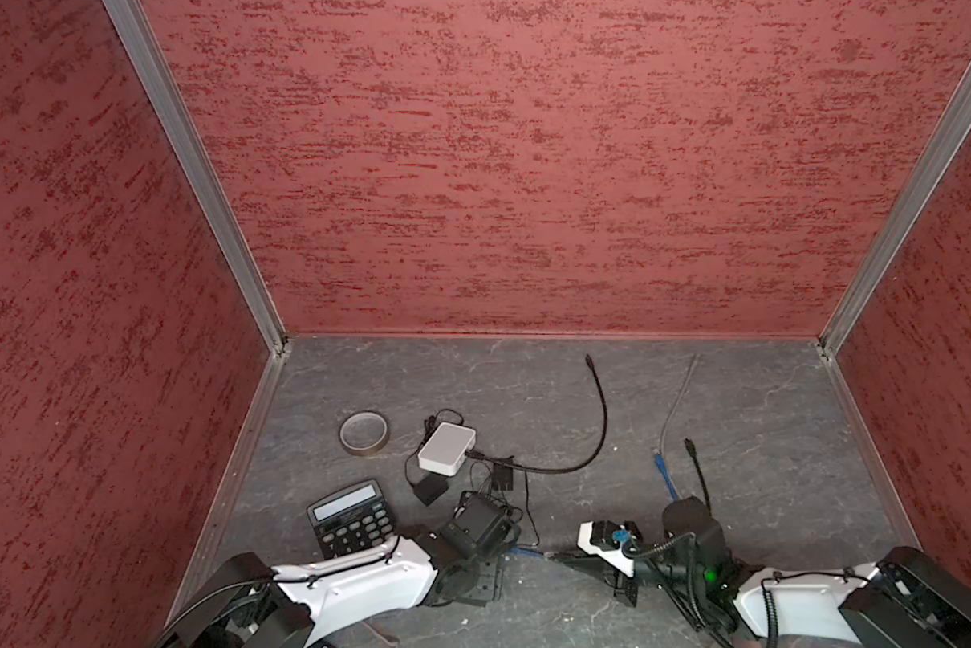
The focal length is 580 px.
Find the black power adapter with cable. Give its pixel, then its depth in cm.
(429, 490), 99.0 cm
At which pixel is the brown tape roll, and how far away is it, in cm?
(363, 432), 108.4 cm
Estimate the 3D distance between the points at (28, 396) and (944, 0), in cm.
126.0
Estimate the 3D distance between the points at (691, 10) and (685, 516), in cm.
67.9
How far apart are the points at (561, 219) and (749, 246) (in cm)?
36.3
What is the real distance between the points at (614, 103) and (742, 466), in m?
0.647
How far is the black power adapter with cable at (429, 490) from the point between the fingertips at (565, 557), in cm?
28.0
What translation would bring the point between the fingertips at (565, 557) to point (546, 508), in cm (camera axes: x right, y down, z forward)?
-2.2, -4.1, 14.7
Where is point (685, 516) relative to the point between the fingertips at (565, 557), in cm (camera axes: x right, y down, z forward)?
14.0, -8.5, -12.2
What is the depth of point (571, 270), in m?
1.130
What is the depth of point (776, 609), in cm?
59.5
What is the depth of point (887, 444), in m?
1.100
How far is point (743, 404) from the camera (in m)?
1.138
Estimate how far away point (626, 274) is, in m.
1.140
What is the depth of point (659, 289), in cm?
117.9
